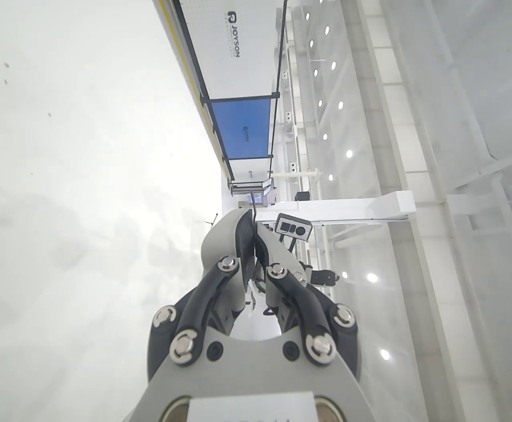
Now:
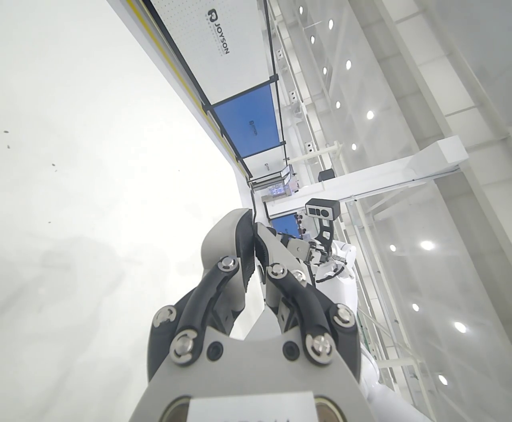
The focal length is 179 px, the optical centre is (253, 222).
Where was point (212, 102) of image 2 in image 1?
[211, 97]
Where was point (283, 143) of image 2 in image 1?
[270, 156]
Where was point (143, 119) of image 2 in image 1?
[148, 95]
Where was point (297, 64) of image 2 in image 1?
[298, 89]
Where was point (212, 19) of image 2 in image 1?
[230, 20]
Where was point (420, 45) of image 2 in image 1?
[402, 106]
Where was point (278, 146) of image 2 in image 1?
[265, 157]
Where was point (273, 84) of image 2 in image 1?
[273, 99]
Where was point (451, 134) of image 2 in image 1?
[407, 189]
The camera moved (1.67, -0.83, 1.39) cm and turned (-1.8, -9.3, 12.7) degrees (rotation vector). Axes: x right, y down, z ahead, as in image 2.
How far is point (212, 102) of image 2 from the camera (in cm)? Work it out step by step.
Same point in image 1: (211, 97)
Lens distortion: small
With the camera's turn undone = (211, 97) rotated by (1.8, 9.3, -12.7) degrees = (214, 102)
Parallax in x = 214 - 212 = 2 px, too small to triangulate
Estimated depth: about 214.3 cm
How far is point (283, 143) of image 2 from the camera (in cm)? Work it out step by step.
Same point in image 1: (270, 156)
Lens distortion: small
With the camera's turn undone = (270, 156) rotated by (1.8, 9.3, -12.7) degrees = (284, 143)
Parallax in x = 284 - 283 = 1 px, too small to triangulate
Estimated depth: about 320.5 cm
